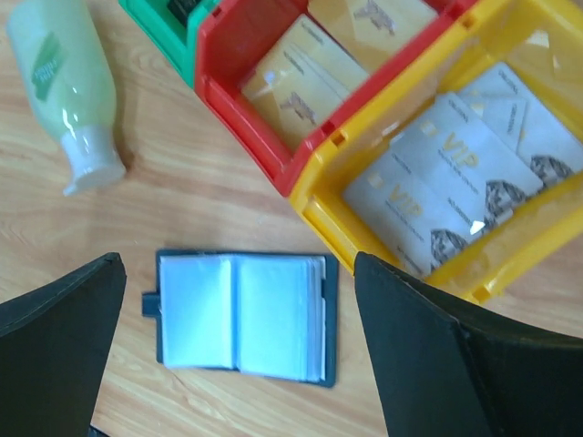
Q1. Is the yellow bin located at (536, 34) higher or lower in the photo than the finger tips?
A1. higher

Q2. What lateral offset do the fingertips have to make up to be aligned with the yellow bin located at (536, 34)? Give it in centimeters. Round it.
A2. right by 17 cm

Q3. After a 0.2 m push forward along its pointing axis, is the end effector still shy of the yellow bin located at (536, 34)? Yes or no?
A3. no

